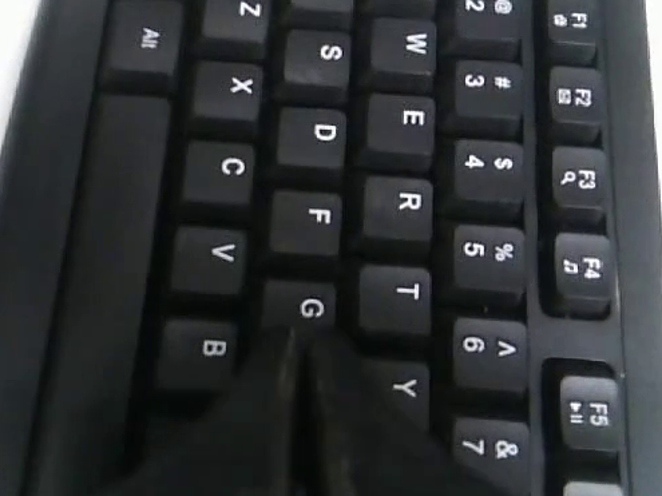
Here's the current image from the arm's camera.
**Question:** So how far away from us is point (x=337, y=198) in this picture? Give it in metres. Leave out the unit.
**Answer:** 0.139

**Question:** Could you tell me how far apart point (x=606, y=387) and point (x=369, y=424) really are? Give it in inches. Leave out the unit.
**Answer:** 2.8

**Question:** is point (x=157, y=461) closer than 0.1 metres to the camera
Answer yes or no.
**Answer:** Yes.

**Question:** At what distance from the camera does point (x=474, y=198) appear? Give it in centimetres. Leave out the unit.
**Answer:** 14.0

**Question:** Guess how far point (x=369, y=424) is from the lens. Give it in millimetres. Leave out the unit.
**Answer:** 82

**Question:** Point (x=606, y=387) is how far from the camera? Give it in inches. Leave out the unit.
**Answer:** 5.3

